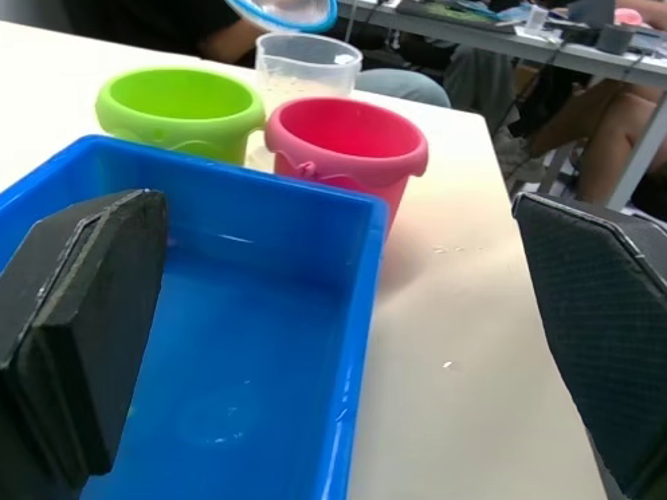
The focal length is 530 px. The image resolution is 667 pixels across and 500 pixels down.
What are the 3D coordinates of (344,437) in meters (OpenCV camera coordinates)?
(0.003, 0.058, 0.165)

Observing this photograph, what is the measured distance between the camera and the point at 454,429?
274 millimetres

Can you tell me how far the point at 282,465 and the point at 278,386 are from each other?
0.043 meters

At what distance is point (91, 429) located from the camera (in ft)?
0.211

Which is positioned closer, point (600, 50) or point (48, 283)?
point (48, 283)

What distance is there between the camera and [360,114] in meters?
0.381

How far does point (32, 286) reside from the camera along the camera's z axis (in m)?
0.059

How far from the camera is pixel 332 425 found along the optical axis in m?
0.169

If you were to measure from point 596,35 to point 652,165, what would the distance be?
0.442m

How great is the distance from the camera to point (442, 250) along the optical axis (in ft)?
1.361

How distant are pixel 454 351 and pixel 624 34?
1.036m

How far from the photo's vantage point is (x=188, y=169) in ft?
1.025

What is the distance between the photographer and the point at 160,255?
94 mm

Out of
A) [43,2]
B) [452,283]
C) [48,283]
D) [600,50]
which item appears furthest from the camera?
[600,50]

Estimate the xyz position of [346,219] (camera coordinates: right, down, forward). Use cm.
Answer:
(0.8, -1.8, 30.5)

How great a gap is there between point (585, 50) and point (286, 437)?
3.663ft

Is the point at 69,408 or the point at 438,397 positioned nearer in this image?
the point at 69,408

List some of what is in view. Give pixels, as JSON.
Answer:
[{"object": "clear cup", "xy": [308, 59]}]
